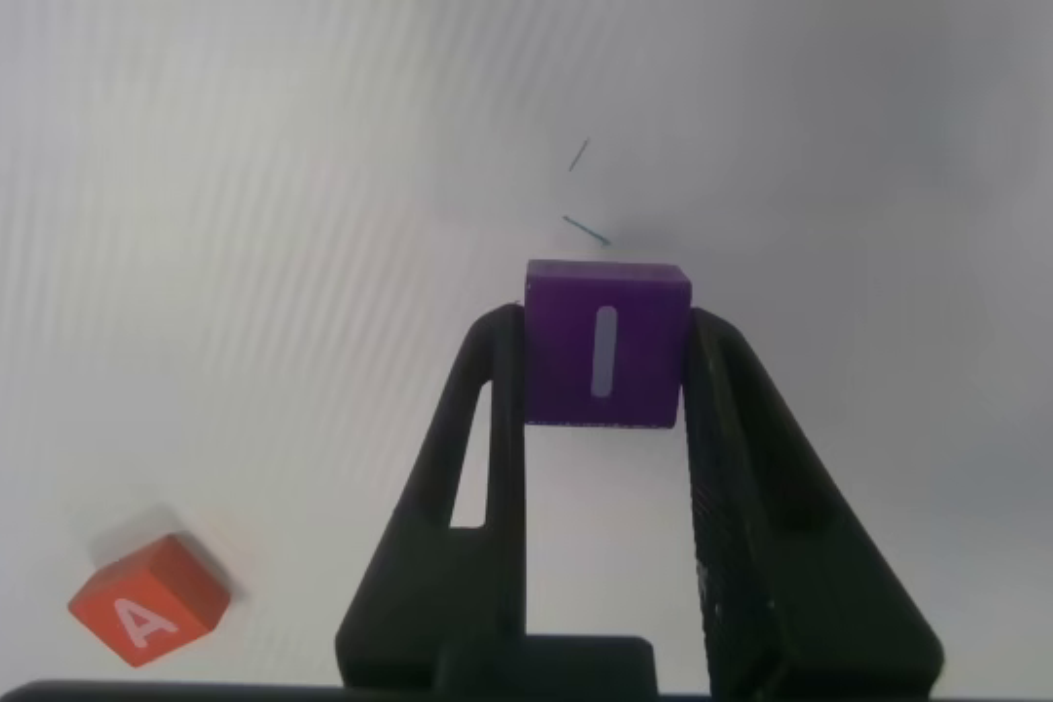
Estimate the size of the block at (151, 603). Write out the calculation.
Physical size ≈ 3.1 cm
Endpoints: (113, 563), (188, 641)
Size in the image = √((188 - 113)² + (641 - 563)²) = 108 px
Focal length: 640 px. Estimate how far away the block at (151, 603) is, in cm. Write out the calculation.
Depth = focal length × physical size / size in the image = 640 × 3.1 / 108 = 18.4 cm
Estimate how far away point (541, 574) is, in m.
0.199
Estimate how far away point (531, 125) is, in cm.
14.8
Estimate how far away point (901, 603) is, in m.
0.068
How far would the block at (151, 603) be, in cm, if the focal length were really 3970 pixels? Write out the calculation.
Depth = focal length × physical size / size in the image = 3970 × 3.1 / 108 = 114.0 cm
